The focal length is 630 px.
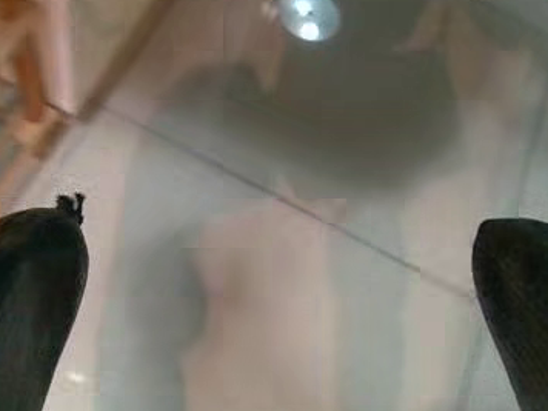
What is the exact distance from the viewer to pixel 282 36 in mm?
860

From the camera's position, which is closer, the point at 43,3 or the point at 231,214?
the point at 43,3

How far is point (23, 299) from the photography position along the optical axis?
0.237 ft

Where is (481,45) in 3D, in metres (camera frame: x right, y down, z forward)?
(0.298, -0.232, 0.913)

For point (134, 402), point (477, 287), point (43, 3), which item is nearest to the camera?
point (477, 287)

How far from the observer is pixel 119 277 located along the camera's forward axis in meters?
0.732

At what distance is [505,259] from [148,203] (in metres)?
0.705

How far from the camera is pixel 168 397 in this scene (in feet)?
2.306

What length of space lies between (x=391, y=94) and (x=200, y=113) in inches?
10.51

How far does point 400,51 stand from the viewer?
889 mm

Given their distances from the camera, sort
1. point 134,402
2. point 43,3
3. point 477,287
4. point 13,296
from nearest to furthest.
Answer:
point 13,296 → point 477,287 → point 43,3 → point 134,402

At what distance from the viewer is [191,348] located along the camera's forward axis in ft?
2.400

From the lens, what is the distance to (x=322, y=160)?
33.20 inches

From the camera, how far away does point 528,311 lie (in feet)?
0.285

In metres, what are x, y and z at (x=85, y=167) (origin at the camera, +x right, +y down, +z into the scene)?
(-0.233, -0.048, 0.761)

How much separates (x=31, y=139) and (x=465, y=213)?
0.563m

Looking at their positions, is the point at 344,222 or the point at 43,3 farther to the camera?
the point at 344,222

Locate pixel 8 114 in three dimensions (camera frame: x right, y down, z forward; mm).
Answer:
(-278, -95, 633)

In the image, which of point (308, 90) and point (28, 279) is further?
point (308, 90)

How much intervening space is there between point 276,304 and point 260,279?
35mm

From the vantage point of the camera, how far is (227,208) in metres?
0.800

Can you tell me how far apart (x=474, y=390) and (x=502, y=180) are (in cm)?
27.9

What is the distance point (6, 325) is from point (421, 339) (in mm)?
790
